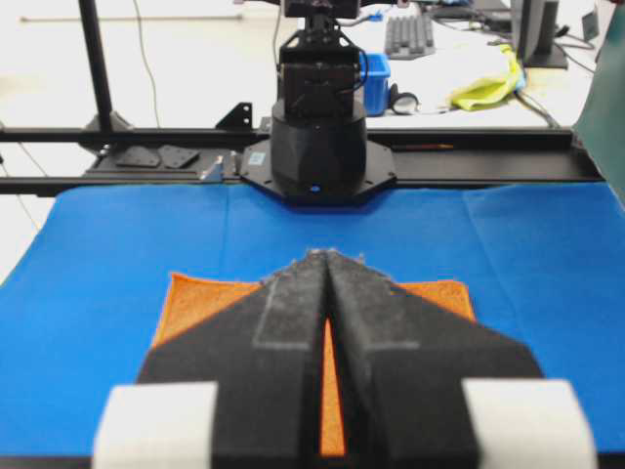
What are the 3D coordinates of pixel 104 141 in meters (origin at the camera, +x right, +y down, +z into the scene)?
(-0.286, -0.144, 0.892)

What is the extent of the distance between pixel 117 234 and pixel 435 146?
43.7cm

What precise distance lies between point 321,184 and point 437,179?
0.512ft

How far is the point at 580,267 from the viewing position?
0.629 metres

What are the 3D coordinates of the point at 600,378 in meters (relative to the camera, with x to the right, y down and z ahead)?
(0.037, 0.017, 0.080)

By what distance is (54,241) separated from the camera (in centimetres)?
67.4

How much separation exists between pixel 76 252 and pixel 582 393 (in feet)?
2.106

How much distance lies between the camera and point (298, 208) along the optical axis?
0.726m

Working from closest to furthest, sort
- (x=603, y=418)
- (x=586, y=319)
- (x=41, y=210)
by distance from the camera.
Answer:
(x=603, y=418), (x=586, y=319), (x=41, y=210)

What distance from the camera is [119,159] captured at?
84.8 centimetres

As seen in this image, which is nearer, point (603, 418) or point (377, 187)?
point (603, 418)

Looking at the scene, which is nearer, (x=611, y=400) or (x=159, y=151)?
(x=611, y=400)

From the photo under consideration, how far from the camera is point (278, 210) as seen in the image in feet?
2.384

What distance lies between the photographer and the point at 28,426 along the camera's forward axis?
0.258 feet

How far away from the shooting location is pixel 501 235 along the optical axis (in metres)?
0.676

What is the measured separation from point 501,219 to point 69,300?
0.459 metres

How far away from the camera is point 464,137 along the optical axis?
0.863m

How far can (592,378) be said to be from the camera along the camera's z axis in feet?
0.263

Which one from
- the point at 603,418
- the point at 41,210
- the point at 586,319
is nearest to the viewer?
the point at 603,418

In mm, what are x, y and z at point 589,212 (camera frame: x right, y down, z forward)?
(319, -35, 721)

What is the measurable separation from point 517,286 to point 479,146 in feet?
1.054

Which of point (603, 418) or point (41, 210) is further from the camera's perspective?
point (41, 210)

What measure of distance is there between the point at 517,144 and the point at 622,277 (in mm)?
304
